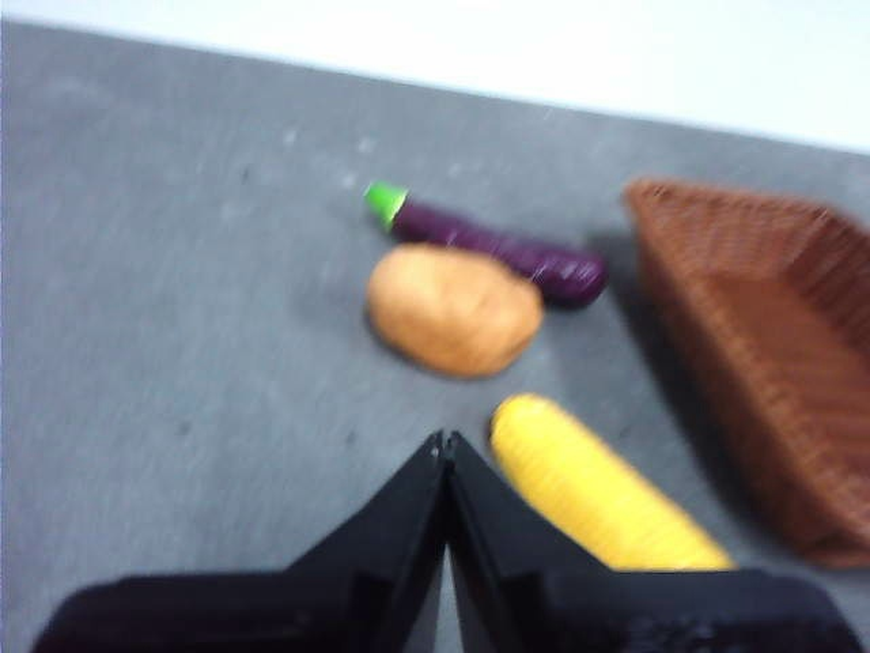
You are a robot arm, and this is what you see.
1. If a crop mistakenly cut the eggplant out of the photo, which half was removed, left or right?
right
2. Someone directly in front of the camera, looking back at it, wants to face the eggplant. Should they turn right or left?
left
